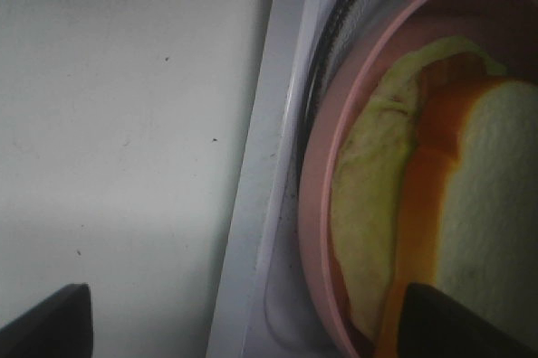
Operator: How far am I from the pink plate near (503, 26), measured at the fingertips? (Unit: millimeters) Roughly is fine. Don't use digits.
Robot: one hundred ninety-four millimetres
